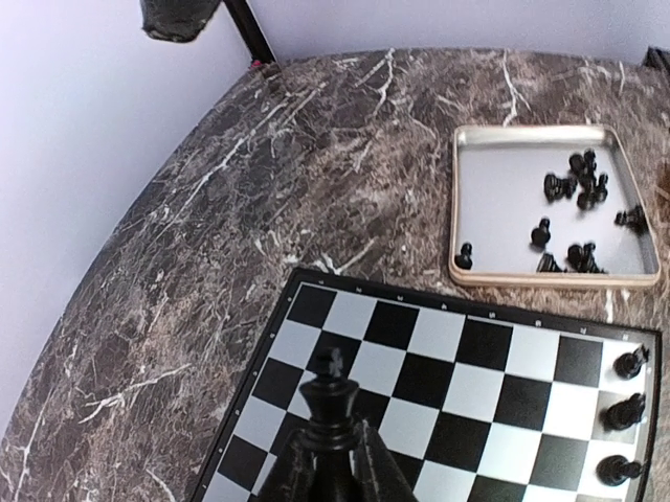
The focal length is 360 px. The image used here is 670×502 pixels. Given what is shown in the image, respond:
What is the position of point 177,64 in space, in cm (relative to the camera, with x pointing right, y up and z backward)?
(-26.1, 32.9, -53.4)

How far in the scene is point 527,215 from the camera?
0.261 metres

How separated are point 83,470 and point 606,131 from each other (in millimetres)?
622

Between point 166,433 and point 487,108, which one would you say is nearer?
point 166,433

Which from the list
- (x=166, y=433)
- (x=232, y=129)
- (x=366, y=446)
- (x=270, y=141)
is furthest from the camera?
(x=232, y=129)

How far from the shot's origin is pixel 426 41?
0.512 m

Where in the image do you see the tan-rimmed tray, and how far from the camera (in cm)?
(455,209), 27.1 cm

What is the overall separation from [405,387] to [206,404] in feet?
0.533

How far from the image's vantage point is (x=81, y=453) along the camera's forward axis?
0.895ft

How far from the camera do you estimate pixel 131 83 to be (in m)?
0.470

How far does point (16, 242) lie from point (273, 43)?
0.601 metres

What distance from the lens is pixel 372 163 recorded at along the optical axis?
1.169ft

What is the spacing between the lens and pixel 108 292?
394mm

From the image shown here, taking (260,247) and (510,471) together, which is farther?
(260,247)

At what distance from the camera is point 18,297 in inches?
14.70

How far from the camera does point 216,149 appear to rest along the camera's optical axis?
485 millimetres

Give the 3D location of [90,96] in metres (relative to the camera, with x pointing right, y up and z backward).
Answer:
(-0.349, 0.230, -0.418)

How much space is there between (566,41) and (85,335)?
0.786m

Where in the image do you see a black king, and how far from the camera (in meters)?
[333,402], 0.076 meters
